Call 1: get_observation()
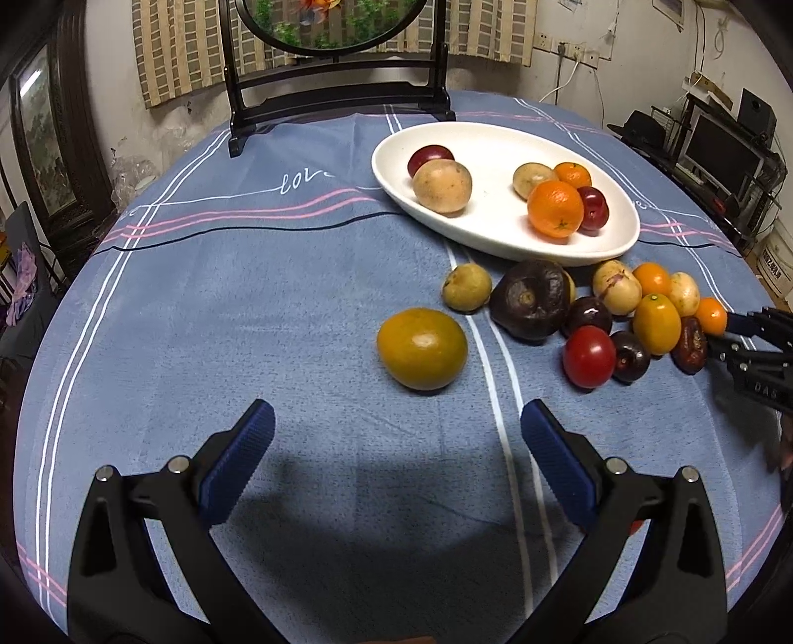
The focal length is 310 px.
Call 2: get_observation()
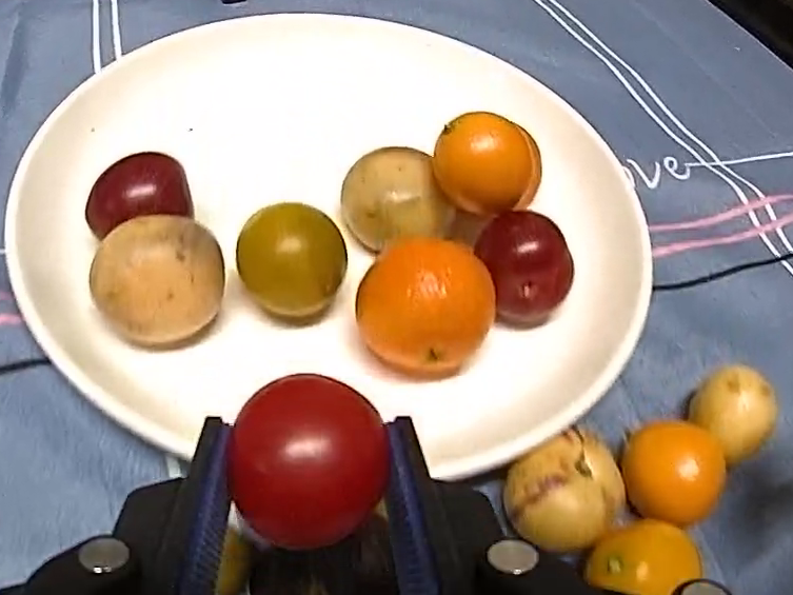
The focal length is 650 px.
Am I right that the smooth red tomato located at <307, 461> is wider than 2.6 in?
No.
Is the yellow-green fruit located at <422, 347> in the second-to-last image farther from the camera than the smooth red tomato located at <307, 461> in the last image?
Yes.
